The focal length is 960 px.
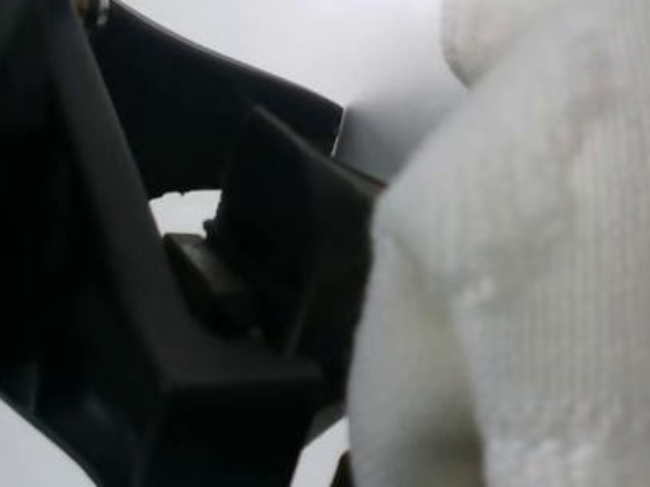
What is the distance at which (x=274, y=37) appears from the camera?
0.774ft

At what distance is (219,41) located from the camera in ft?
0.847

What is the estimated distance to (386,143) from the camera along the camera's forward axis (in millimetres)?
203

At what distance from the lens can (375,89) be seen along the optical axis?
205 mm

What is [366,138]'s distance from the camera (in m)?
0.208

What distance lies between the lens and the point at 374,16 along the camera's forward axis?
204mm

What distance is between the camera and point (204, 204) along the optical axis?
0.270 metres
